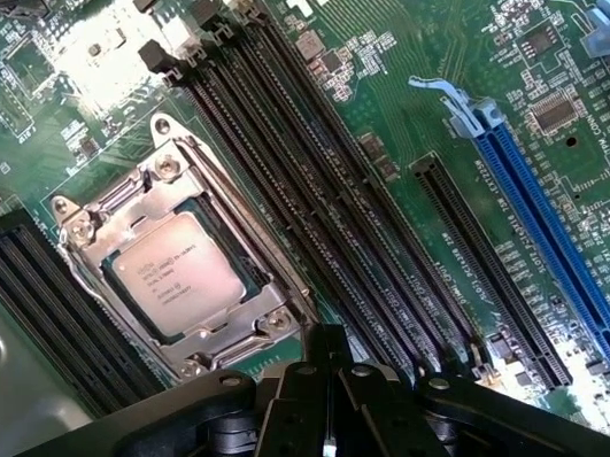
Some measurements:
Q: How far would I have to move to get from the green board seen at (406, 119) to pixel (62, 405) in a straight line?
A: 0.197 m
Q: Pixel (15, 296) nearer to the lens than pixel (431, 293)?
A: no
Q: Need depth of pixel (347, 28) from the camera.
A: 0.138 m
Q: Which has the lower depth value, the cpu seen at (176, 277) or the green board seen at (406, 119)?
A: the green board
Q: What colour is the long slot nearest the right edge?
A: The slot is blue.
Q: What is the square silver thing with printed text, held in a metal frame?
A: A computer processor
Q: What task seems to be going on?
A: A robot gripper seems to be working on a computer motherboard, perhaps to install or remove parts.
